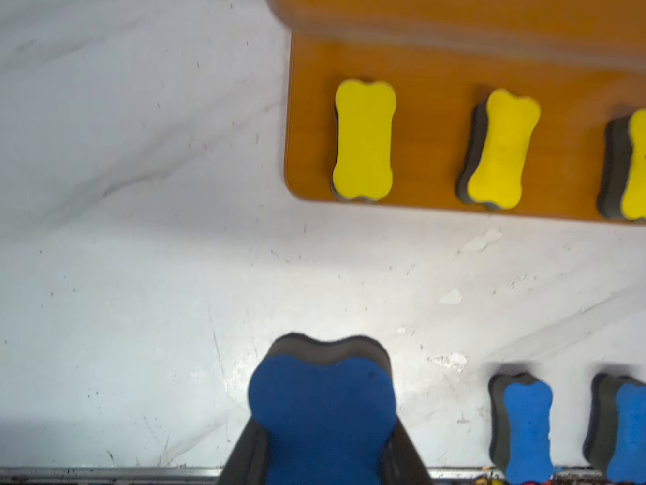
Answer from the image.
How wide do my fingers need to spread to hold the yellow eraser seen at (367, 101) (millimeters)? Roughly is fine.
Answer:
35 millimeters
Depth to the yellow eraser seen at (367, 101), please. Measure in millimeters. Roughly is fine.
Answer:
Roughly 213 millimeters from the viewpoint.
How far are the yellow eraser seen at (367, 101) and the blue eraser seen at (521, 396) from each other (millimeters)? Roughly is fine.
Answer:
Around 224 millimeters.
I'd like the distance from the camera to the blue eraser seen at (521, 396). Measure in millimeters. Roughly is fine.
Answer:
Somewhere near 237 millimeters.
